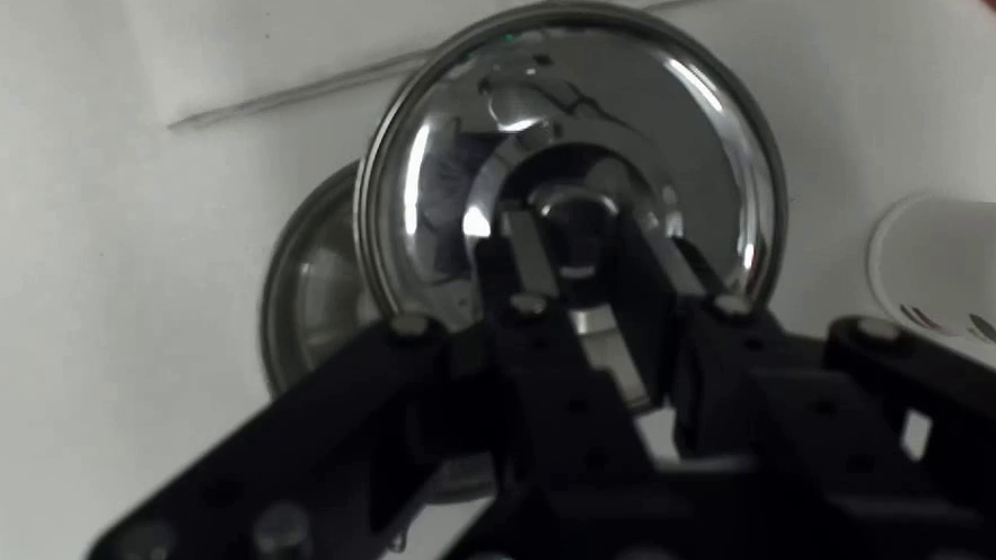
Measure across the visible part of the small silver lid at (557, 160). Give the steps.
Physical size ≈ 9.3 cm
Edges: (357, 179), (773, 141)
Size in pixels = √((773 − 357)² + (179 − 141)²) = 418 px
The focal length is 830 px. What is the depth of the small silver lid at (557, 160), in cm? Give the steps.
Distance = focal length × physical size ÷ size in pixels = 830 × 9.3 ÷ 418 = 18.5 cm
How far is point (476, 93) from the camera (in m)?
0.185
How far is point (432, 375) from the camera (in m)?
0.111
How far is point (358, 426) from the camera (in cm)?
9.9
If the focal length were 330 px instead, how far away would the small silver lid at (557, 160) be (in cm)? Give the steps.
Distance = focal length × physical size ÷ size in pixels = 330 × 9.3 ÷ 418 = 7.3 cm
